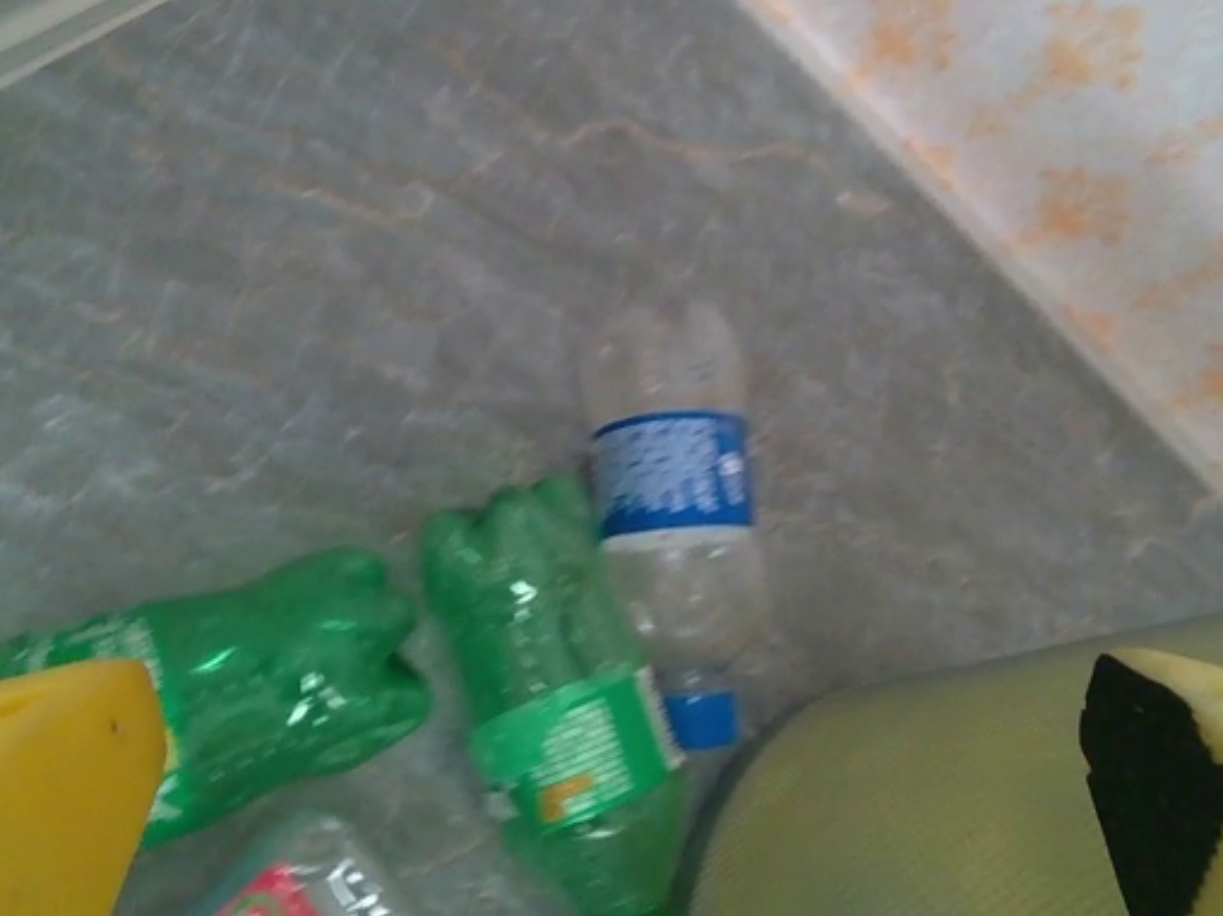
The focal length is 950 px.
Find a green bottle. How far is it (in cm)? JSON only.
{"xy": [282, 676], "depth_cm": 25.2}
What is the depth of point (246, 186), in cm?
35.4
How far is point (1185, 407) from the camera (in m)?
0.581
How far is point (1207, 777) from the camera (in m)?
0.075
